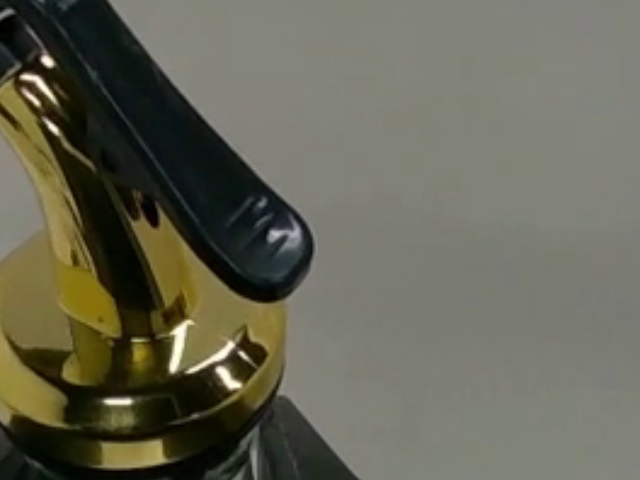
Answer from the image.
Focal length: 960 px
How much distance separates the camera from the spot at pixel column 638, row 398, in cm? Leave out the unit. 54.1
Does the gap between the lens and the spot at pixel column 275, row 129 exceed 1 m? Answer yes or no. no
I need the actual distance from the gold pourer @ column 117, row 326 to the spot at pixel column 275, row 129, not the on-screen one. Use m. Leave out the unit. 0.380
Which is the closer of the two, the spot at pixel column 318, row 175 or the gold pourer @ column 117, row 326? gold pourer @ column 117, row 326
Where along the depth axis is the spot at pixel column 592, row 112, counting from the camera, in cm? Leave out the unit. 45.2
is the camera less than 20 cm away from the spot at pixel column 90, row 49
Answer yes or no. yes
